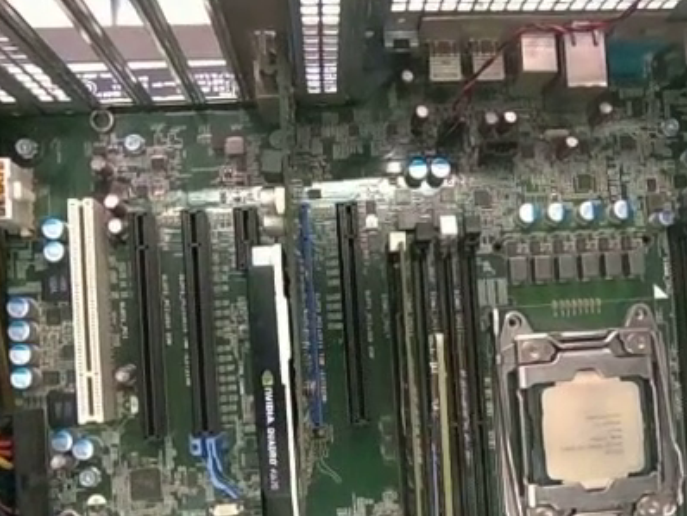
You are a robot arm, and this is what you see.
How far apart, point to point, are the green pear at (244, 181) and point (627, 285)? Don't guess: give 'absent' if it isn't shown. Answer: absent
Locate the processor socket with one point. Don't guess: give 'absent' if it isn't shown. Answer: (587, 430)
